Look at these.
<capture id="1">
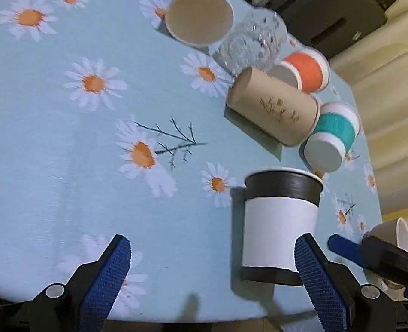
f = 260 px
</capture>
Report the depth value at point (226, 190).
24.6 cm
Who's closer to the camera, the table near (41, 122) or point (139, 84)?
The table near (41, 122)
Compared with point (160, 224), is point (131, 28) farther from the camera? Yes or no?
Yes
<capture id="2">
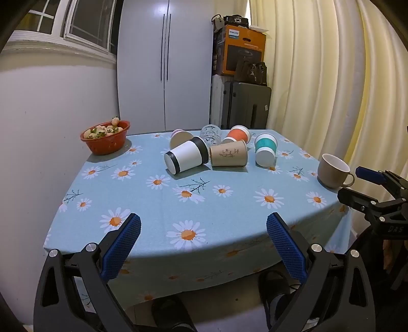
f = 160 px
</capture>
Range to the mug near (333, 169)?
30.9 cm
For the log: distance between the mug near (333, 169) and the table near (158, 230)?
42.6 cm
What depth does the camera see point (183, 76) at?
142.9 cm
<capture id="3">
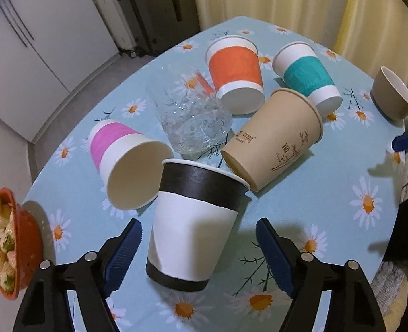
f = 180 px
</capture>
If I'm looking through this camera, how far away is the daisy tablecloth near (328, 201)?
15.9 cm
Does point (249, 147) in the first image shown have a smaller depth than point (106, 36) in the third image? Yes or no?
Yes
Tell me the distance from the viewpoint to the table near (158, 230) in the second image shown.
23.6 cm
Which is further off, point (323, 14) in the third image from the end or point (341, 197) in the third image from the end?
Point (323, 14) in the third image from the end
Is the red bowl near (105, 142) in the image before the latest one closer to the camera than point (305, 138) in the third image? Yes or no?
No
